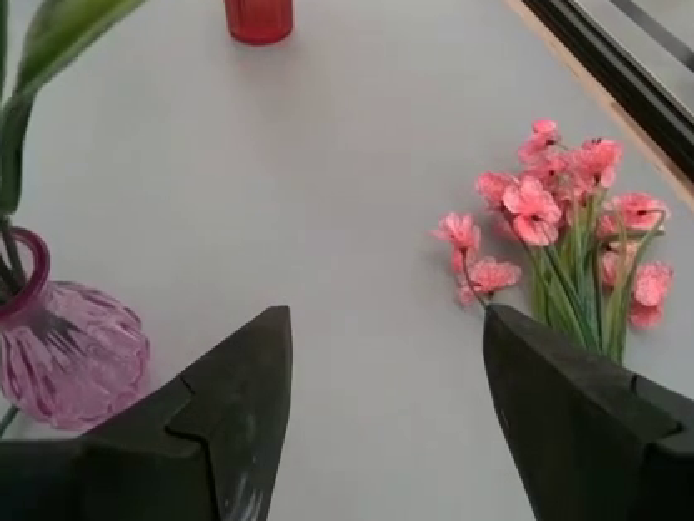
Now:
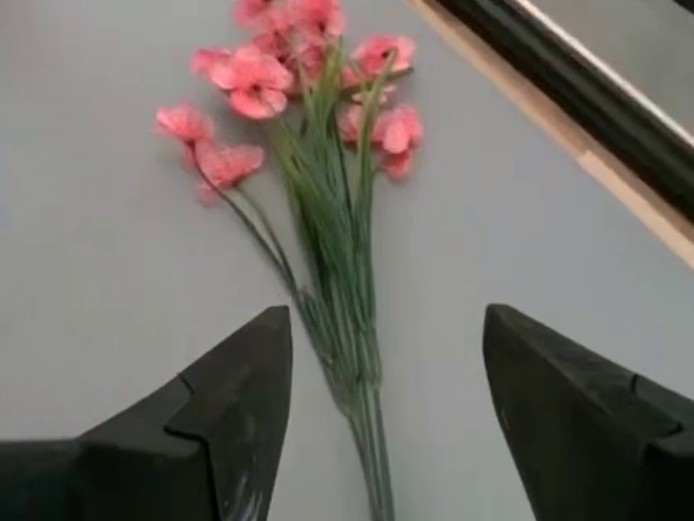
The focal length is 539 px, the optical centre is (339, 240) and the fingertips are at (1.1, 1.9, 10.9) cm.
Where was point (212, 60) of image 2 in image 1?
[501, 186]
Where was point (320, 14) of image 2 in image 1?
[599, 167]
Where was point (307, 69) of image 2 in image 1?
[571, 209]
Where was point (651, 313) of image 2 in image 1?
out of view
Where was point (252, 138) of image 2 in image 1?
[512, 258]
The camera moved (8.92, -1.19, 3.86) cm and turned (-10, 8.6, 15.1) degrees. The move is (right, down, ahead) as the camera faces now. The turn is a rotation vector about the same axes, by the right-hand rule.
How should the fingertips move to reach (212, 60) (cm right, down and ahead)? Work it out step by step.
In image 1: (501, 186)
Lens distortion: small
With the camera's turn undone = (501, 186) rotated by (10, -8.6, -15.1) degrees = (389, 62)
Shift in x = 389 - 212 = 177 px
Pixels from centre = 389 - 339 = 50 px
Depth = (focal length × move right - pixels from centre × move ahead) / shift = (539 × 8.92 - 50 × 3.86) / 177 = (4807.88 - 193) / 177 = 4614.88 / 177 = 26.1 cm
Right of the camera = (x - centre x) × depth / focal length = (212 - 339) × 26.1 / 539 = -6.1 cm
Down from the camera = (y - centre y) × depth / focal length = (60 - 240) × 26.1 / 539 = -8.7 cm
From the fingertips = (right, down, depth) - fingertips = (-6.1, -8.7, 26.1) - (1.1, 1.9, 10.9) = (-7.2, -10.6, 15.2) cm
Is that point where the fingertips would close? no
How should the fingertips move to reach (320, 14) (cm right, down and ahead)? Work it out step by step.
In image 1: (599, 167)
Lens distortion: small
With the camera's turn undone = (599, 167) rotated by (10, -8.6, -15.1) degrees = (477, 20)
Shift in x = 477 - 320 = 157 px
Pixels from centre = 477 - 339 = 138 px
Depth = (focal length × move right - pixels from centre × move ahead) / shift = (539 × 8.92 - 138 × 3.86) / 157 = (4807.88 - 532.68) / 157 = 4275.2 / 157 = 27.2 cm
Right of the camera = (x - centre x) × depth / focal length = (320 - 339) × 27.2 / 539 = -1.0 cm
Down from the camera = (y - centre y) × depth / focal length = (14 - 240) × 27.2 / 539 = -11.4 cm
From the fingertips = (right, down, depth) - fingertips = (-1.0, -11.4, 27.2) - (1.1, 1.9, 10.9) = (-2.1, -13.3, 16.3) cm
Is that point where the fingertips would close? no
